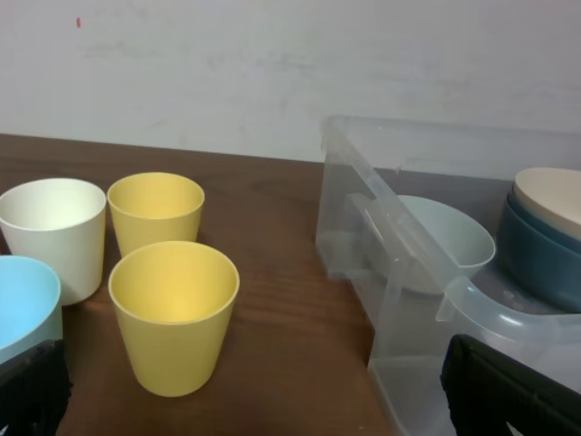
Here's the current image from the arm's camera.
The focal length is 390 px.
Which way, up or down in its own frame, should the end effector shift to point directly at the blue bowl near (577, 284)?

down

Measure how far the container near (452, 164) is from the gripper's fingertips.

0.382m

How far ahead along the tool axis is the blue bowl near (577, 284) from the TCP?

0.208m

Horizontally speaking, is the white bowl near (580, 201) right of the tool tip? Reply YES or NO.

YES

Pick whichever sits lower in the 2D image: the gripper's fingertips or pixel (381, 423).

pixel (381, 423)

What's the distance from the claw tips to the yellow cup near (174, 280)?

0.184m

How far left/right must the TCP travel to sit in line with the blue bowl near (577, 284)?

right: 0.286m

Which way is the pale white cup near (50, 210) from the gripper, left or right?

left

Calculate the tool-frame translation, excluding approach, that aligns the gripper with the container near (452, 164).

right: 0.209m, down: 0.054m

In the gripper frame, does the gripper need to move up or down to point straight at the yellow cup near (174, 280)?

down

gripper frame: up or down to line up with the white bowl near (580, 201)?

down

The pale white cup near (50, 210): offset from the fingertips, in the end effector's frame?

left: 0.164m, down: 0.064m, forward: 0.223m

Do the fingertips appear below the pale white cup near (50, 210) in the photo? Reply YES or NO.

YES

